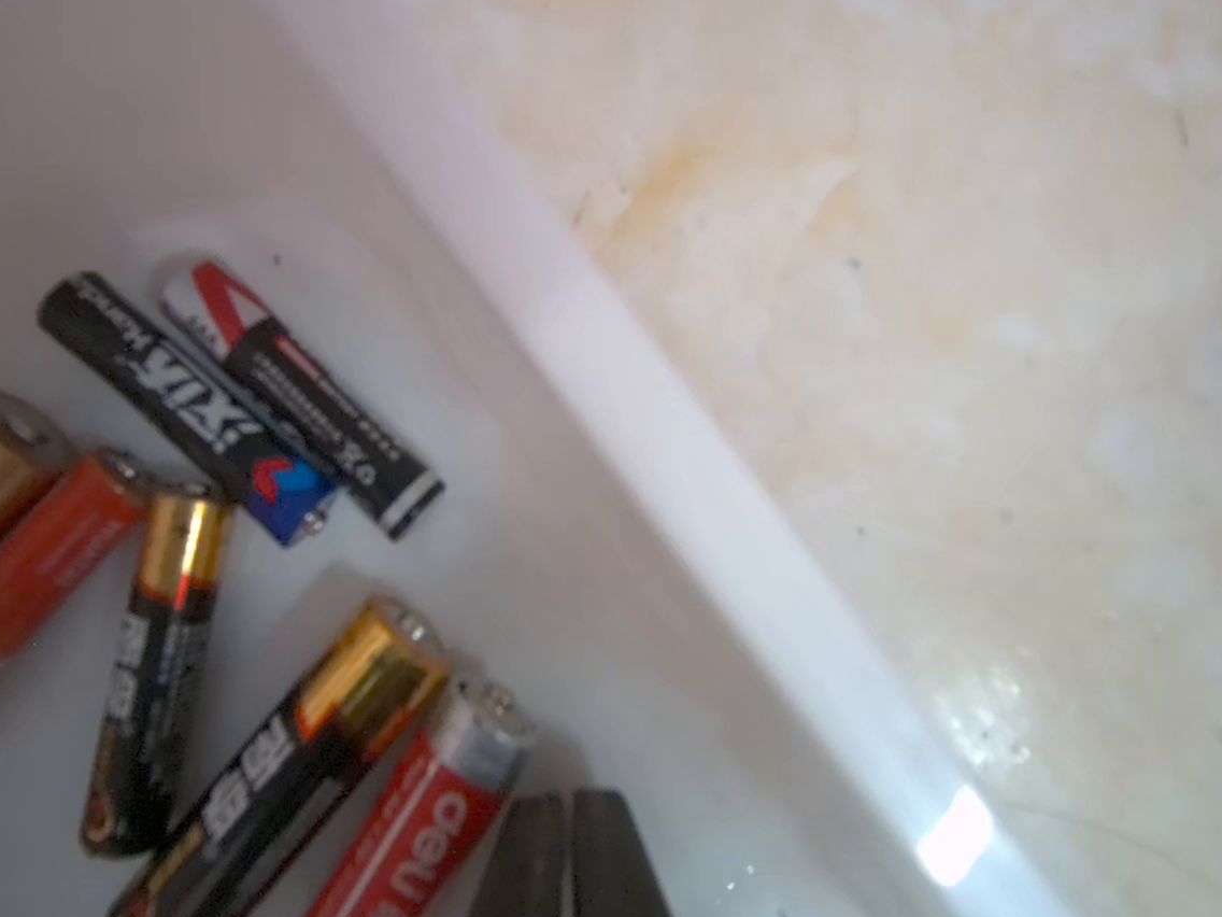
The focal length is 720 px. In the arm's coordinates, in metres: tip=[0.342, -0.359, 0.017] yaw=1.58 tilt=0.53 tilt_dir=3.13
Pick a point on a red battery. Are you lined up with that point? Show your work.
Red battery: at (400, 869)
Going straight down, the gripper lands at: (557, 830)
Offset right in the picture ≈ -0.018 m
Offset up in the picture ≈ 0.000 m
Picture right, in the arm's axes = (cos(yaw), sin(yaw)) = (cos(1.58), sin(1.58)) = (-0.009, 1.000)
Picture up, in the arm's axes = (-sin(yaw), cos(yaw)) = (-1.000, -0.009)
Move = offset right * picture right + offset up * picture up = -0.018 * (-0.009, 1.000) + 0.000 * (-1.000, -0.009) = (0.000, -0.018) m
Target = tip + move = (0.342, -0.359) + (0.000, -0.018) = (0.342, -0.377) m
Distance to move = sqrt(0.000^2 + (-0.018)^2) = 0.018 m
Lined up (within 0.02 m)? 0.018 < 0.02, so yes
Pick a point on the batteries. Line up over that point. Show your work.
Batteries: at (178, 666)
Going straight down, the gripper lands at: (557, 830)
Offset right in the picture ≈ -0.048 m
Offset up in the picture ≈ 0.021 m
Picture right, in the arm's axes = (cos(yaw), sin(yaw)) = (cos(1.58), sin(1.58)) = (-0.009, 1.000)
Picture up, in the arm's axes = (-sin(yaw), cos(yaw)) = (-1.000, -0.009)
Move = offset right * picture right + offset up * picture up = -0.048 * (-0.009, 1.000) + 0.021 * (-1.000, -0.009) = (-0.021, -0.048) m
Target = tip + move = (0.342, -0.359) + (-0.021, -0.048) = (0.321, -0.407) m
Distance to move = sqrt((-0.021)^2 + (-0.048)^2) = 0.052 m
Lined up before the move (within 0.02 m)? 0.052 >= 0.02, so no
